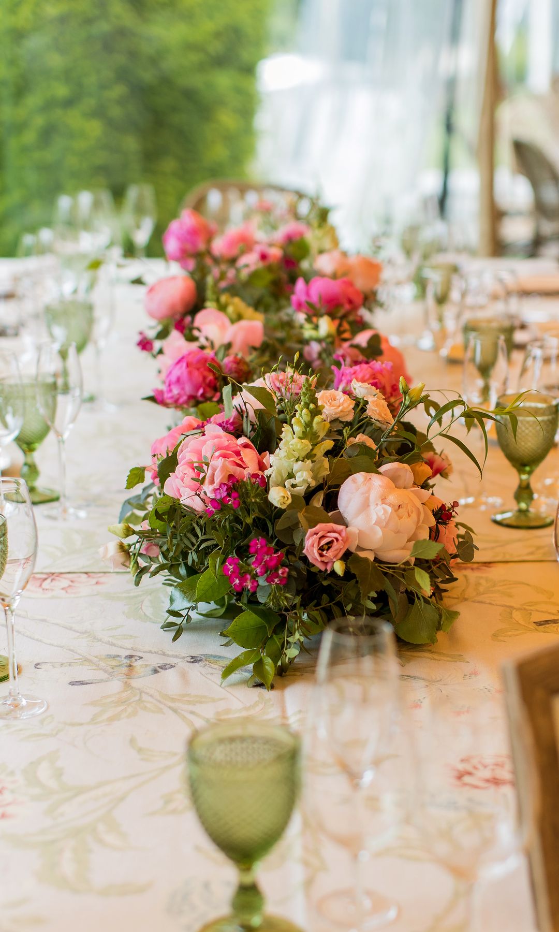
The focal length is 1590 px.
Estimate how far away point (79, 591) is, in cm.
175.6
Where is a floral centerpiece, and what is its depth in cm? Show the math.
Location: (302, 511)
Opposite edges: (112, 558), (472, 457)
Size in pixels = √((472 − 112)² + (558 − 457)²) = 374 px
Physical size ≈ 36.9 cm
Distance from the camera = focal length × physical size / size in pixels = 1590 × 36.9 / 374 = 156.9 cm
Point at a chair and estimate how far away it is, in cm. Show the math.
Location: (237, 200)
Opposite edges: (181, 204), (307, 195)
Size in pixels = √((307 − 181)² + (204 − 195)²) = 126 px
Physical size ≈ 33.4 cm
Distance from the camera = focal length × physical size / size in pixels = 1590 × 33.4 / 126 = 421.5 cm
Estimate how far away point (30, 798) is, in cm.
139.6
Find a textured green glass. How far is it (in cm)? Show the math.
Location: (32, 430)
Opposite edges: (30, 381), (37, 503)
Size in pixels = √((37 − 30)² + (503 − 381)²) = 122 px
Physical size ≈ 15.9 cm
Distance from the camera = focal length × physical size / size in pixels = 1590 × 15.9 / 122 = 207.2 cm
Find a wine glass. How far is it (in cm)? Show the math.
Location: (62, 410)
Opposite edges: (55, 343), (64, 520)
Size in pixels = √((64 − 55)² + (520 − 343)²) = 177 px
Physical size ≈ 22.5 cm
Distance from the camera = focal length × physical size / size in pixels = 1590 × 22.5 / 177 = 202.1 cm
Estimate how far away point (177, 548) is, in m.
1.595
